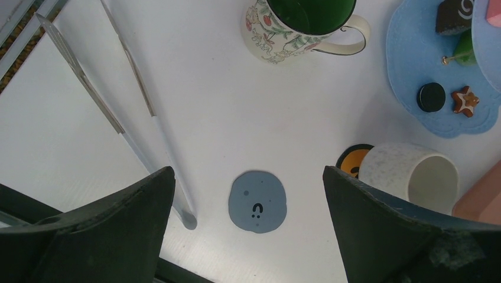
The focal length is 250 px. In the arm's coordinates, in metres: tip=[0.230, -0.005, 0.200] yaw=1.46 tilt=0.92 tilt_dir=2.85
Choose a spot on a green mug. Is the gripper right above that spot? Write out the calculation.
Green mug: pixel (288, 26)
Where the gripper would land: (216, 158)
Error right in the image: about 0.057 m
Error up in the image: about 0.131 m
Image right, in the arm's axes = (cos(yaw), sin(yaw)) = (cos(1.46), sin(1.46)) = (0.111, 0.994)
Image up, in the arm's axes = (-sin(yaw), cos(yaw)) = (-0.994, 0.111)
Move = error right * image right + error up * image up = 0.057 * (0.111, 0.994) + 0.131 * (-0.994, 0.111) = (-0.124, 0.071) m
New position = tip + move = (0.230, -0.005) + (-0.124, 0.071) = (0.106, 0.066) m
Distance to move = sqrt((-0.124)^2 + 0.071^2) = 0.143 m
Lined up (within 0.02 m)? 0.143 >= 0.02, so no
